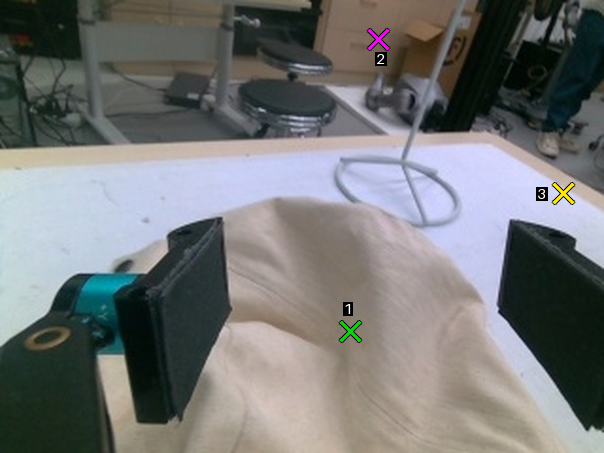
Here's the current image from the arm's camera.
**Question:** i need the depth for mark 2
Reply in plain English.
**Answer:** The depth of mark 2 is 113.4 in.

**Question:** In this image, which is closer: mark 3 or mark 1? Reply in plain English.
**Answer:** Between mark 1 and mark 3, the nearer to the camera turns out to be mark 1.

